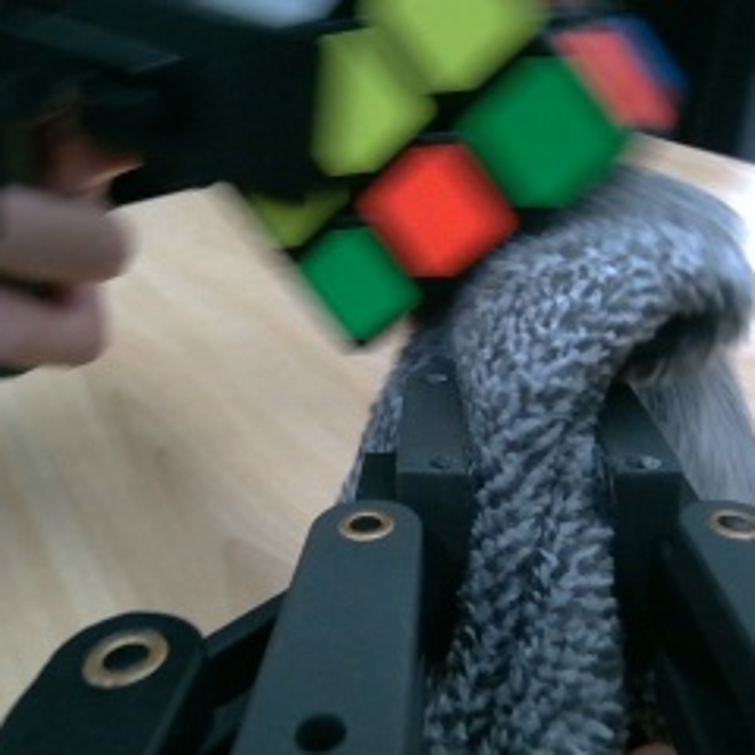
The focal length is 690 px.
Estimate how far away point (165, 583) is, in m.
0.207
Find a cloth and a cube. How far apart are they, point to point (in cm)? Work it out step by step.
Cloth: at (561, 426), depth: about 7.9 cm
Cube: at (467, 127), depth: about 9.0 cm
Offset across the image: about 4.0 cm
Depth offset = 9.0 - 7.9 = 1.1 cm
Total distance = sqrt(offset across the image^2 + depth offset^2) = sqrt(4.0^2 + 1.1^2) = 4.1 cm
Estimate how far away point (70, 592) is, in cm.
20.4
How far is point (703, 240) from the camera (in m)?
0.087
